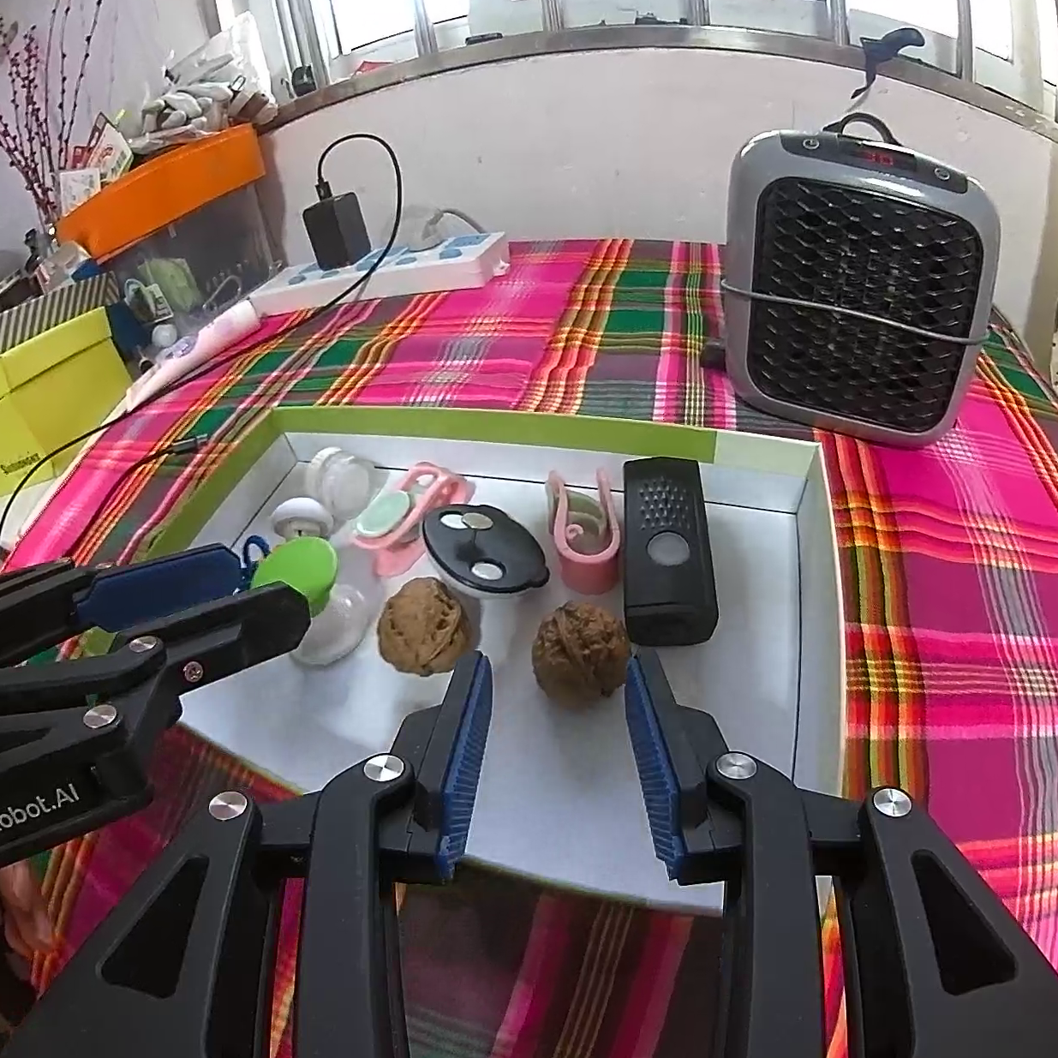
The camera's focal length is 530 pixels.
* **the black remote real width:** 3 centimeters
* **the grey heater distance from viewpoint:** 15 centimeters
